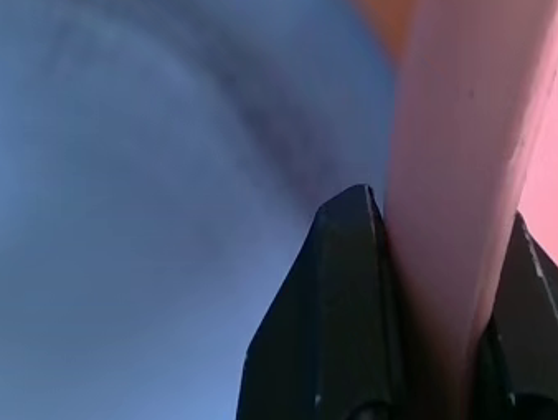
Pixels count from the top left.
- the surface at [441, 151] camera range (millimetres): 65
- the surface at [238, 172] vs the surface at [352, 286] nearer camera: surface at [352, 286]
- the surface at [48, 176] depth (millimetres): 114
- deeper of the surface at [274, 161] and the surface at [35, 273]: surface at [274, 161]
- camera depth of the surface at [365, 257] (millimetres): 69
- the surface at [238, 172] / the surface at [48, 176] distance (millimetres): 39
